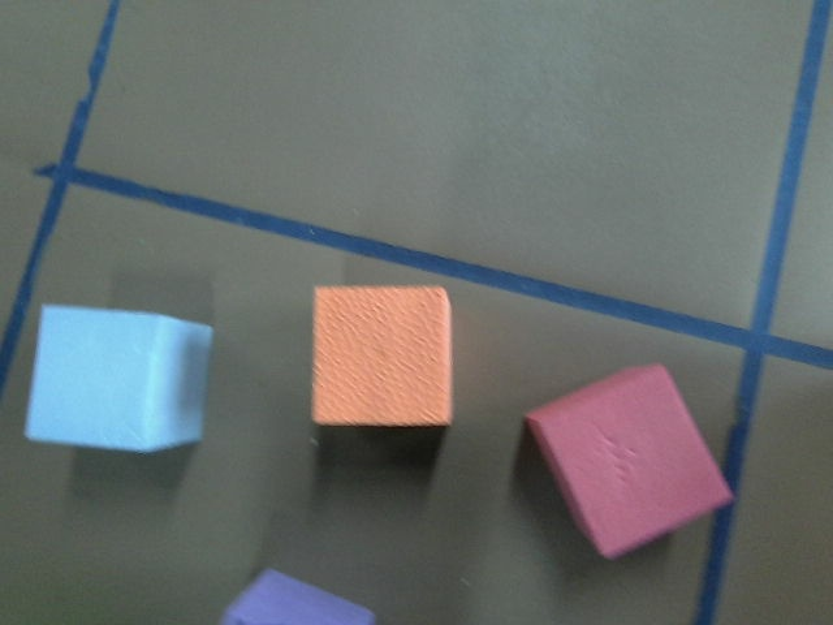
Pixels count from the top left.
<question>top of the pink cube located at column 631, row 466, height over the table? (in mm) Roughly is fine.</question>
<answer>57</answer>
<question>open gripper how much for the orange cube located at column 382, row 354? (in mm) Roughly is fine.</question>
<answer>61</answer>
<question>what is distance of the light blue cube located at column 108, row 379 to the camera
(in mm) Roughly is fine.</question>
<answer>278</answer>
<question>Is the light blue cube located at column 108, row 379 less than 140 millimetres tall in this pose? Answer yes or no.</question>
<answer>yes</answer>
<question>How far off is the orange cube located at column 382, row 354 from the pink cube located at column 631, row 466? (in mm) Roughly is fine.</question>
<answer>118</answer>
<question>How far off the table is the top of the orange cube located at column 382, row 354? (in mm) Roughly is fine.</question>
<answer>59</answer>
